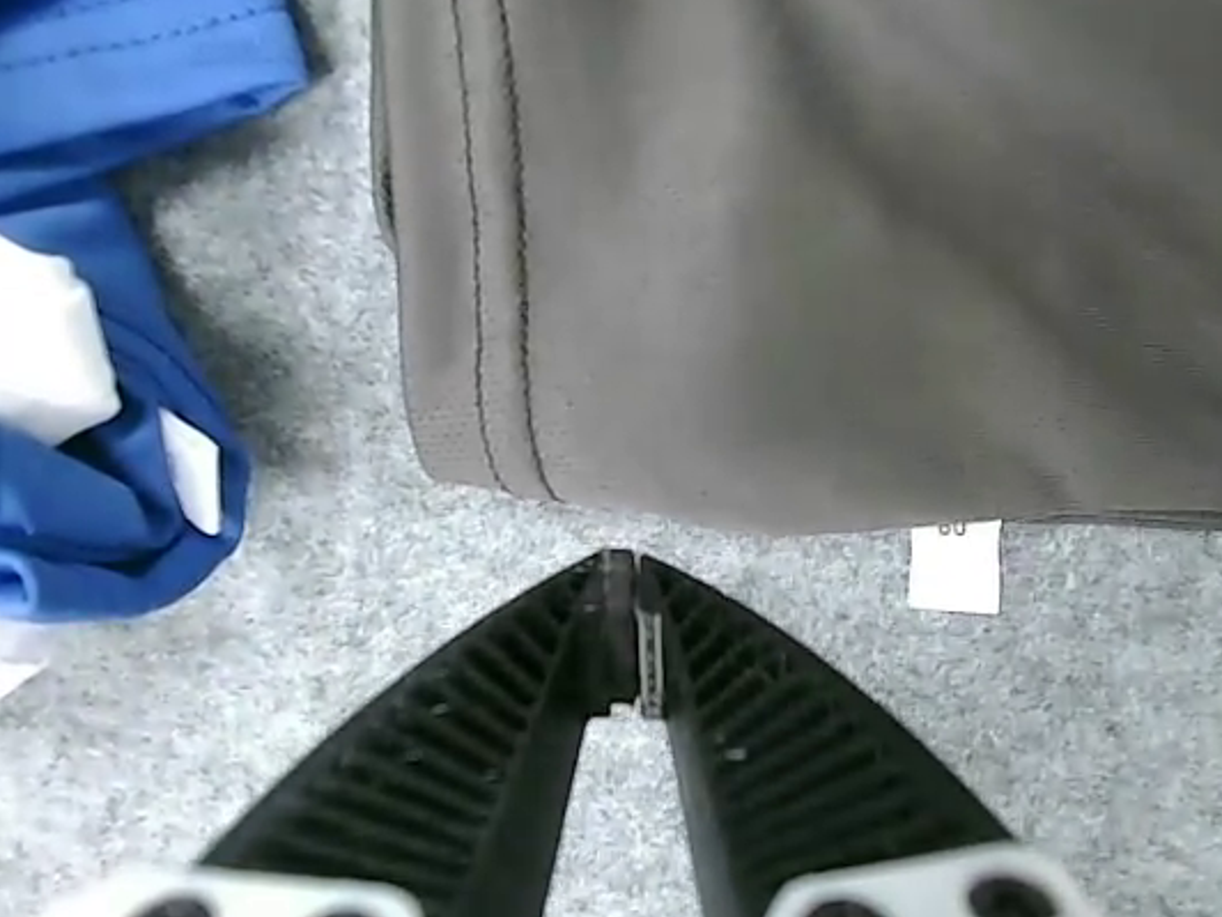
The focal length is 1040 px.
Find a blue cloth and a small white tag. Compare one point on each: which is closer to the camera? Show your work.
Blue cloth: at (118, 17), depth ≈ 14.4 cm
Small white tag: at (956, 566), depth ≈ 18.2 cm
Compare the depths: 14.4 < 18.2
Closer to the camera: blue cloth
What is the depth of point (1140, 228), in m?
0.16
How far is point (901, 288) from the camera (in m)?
0.16
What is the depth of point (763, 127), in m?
0.16
